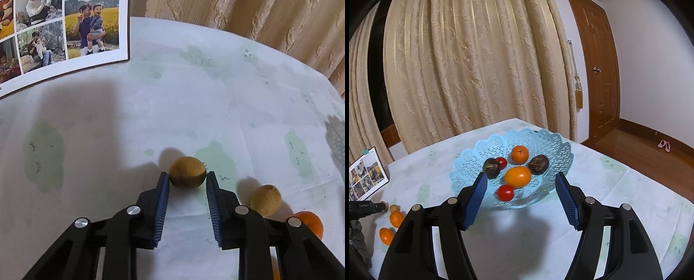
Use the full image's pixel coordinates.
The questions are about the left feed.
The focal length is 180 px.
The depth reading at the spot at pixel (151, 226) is 73 millimeters.
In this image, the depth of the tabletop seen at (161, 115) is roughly 170 millimeters.
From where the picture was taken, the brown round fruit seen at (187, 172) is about 121 millimeters away.
